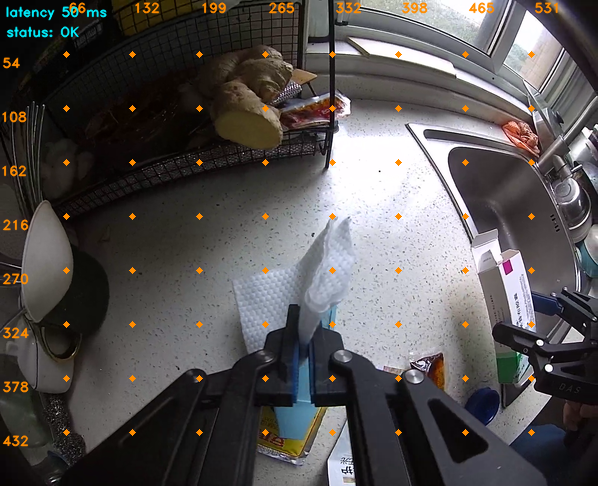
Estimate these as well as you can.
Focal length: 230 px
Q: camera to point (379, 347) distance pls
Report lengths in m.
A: 0.169
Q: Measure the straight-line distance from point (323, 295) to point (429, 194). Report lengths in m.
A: 0.217
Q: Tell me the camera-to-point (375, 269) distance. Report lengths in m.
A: 0.194
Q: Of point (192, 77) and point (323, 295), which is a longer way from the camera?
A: point (192, 77)
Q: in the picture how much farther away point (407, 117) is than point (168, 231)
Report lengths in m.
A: 0.084
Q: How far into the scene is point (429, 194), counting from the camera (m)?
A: 0.229
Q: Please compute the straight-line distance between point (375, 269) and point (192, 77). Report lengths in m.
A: 0.278
